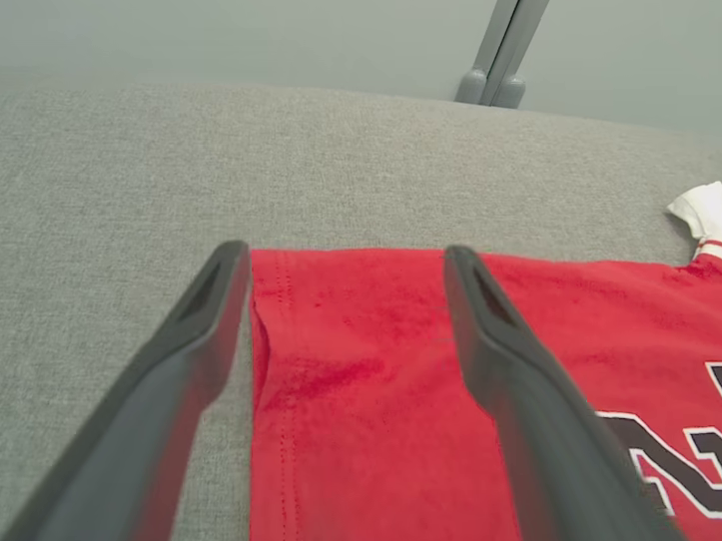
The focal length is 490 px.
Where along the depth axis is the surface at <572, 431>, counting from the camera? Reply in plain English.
The distance between the lens and the surface at <572, 431> is 6.7 cm.
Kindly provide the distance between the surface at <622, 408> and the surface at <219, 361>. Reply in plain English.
The distance of the surface at <622, 408> from the surface at <219, 361> is about 21.7 cm.
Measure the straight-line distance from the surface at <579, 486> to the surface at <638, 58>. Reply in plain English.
distance from the surface at <579, 486> to the surface at <638, 58> is roughly 88.8 cm
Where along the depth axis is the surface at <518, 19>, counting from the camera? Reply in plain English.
By my estimate, the surface at <518, 19> is 70.0 cm from the camera.
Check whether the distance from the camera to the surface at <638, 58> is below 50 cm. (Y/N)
N.
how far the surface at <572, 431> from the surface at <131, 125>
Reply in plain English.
The actual distance between the surface at <572, 431> and the surface at <131, 125> is close to 32.9 cm.
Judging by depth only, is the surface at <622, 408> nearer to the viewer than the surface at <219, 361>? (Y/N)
N.
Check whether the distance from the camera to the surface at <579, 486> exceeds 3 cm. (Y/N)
Y.
